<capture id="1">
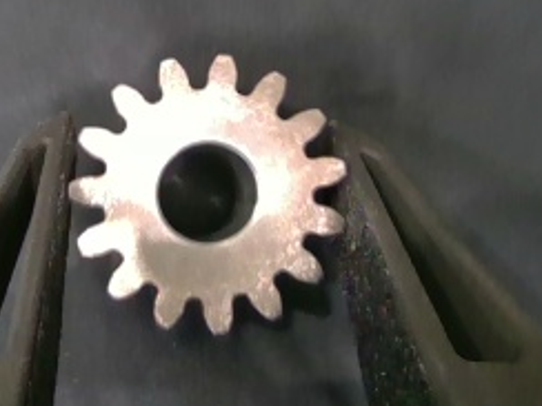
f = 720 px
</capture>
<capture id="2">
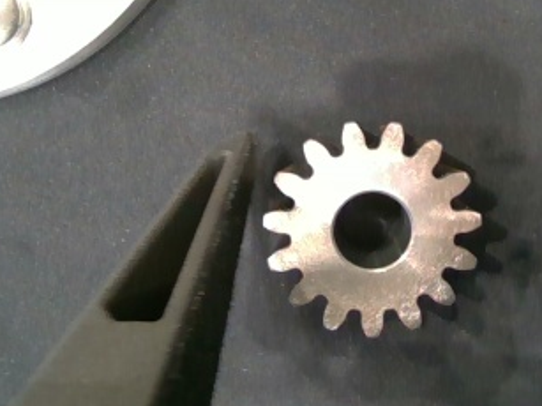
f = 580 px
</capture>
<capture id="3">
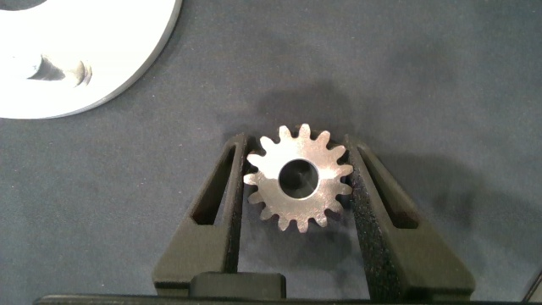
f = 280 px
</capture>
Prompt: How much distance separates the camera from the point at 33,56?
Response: 0.091 m

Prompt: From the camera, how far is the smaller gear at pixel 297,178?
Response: 0.126 m

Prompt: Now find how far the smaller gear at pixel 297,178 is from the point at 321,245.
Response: 0.037 m

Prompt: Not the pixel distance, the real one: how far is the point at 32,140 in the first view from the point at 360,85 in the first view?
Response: 0.063 m

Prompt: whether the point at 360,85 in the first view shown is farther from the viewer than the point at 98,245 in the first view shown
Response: yes

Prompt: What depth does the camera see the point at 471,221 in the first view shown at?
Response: 0.147 m

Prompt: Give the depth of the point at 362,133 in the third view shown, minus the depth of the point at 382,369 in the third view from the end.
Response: 0.032 m

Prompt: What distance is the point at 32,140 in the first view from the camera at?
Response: 0.111 m

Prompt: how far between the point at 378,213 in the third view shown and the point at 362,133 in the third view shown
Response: 0.057 m

